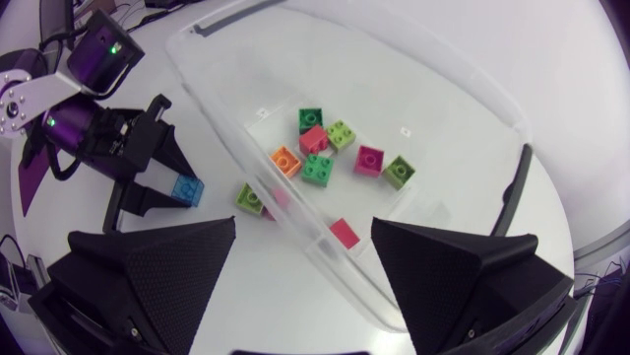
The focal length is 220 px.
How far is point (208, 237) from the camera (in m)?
0.075
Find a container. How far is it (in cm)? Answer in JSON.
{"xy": [272, 58], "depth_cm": 40.7}
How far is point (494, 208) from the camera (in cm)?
29.0
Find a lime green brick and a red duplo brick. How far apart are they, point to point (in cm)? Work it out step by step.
Lime green brick: pixel (342, 137), depth: about 29.3 cm
Red duplo brick: pixel (313, 139), depth: about 27.5 cm
Offset in the image plane: about 3.9 cm
Depth offset = 29.3 - 27.5 = 1.8 cm
Total distance = sqrt(offset in the image plane^2 + depth offset^2) = sqrt(3.9^2 + 1.8^2) = 4.3 cm
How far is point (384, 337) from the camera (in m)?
0.195
